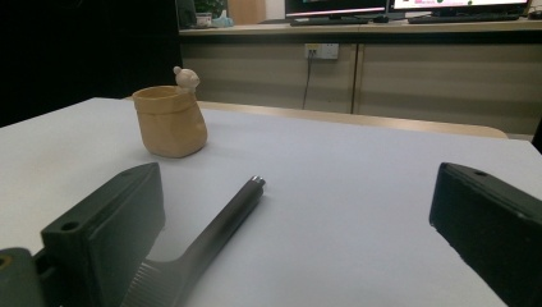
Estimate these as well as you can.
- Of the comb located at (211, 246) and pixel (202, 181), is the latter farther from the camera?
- Yep.
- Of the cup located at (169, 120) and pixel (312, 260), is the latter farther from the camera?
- Nope.
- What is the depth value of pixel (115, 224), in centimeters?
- 6.4 cm, roughly.
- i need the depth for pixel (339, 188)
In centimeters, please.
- Roughly 27.6 cm from the viewpoint.
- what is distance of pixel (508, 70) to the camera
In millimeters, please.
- Looks like 1190 mm.
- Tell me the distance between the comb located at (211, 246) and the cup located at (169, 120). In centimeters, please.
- Roughly 18.1 cm in a straight line.
